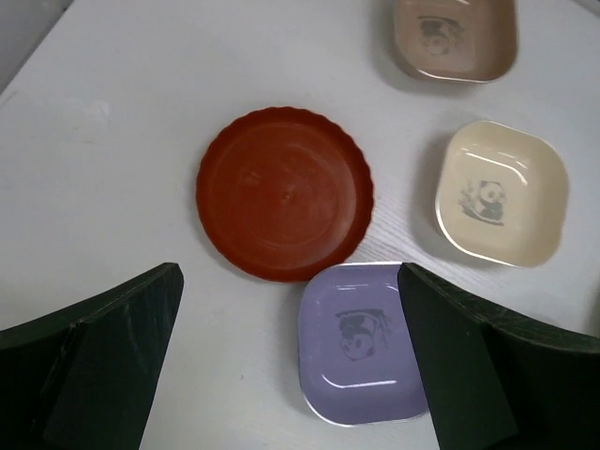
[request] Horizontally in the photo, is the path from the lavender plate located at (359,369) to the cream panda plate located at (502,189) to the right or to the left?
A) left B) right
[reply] B
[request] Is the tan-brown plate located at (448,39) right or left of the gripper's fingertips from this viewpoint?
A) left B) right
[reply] B
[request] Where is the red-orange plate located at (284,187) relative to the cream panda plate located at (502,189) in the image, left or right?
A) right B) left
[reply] B
